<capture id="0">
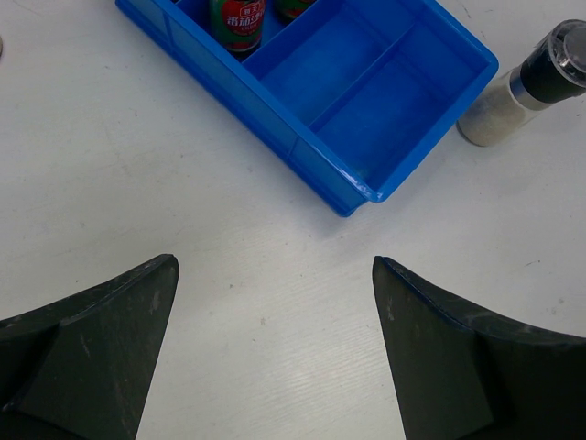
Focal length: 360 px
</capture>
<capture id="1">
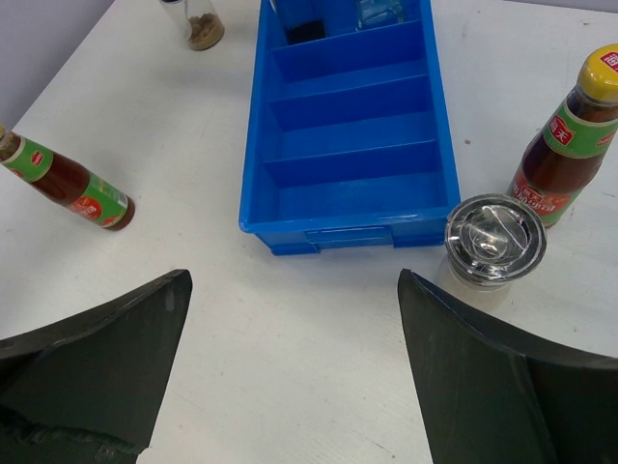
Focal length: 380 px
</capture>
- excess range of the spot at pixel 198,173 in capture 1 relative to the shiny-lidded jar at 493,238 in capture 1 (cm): 25.9
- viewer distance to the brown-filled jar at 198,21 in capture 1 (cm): 55.8
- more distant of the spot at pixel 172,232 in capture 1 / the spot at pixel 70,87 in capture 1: spot at pixel 70,87 in capture 1
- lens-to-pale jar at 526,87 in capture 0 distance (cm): 32.5
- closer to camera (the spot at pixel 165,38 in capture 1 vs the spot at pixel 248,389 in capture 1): spot at pixel 248,389 in capture 1
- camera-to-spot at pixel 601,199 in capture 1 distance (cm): 36.5
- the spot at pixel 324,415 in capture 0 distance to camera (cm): 33.4
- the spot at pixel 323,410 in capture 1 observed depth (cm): 35.8
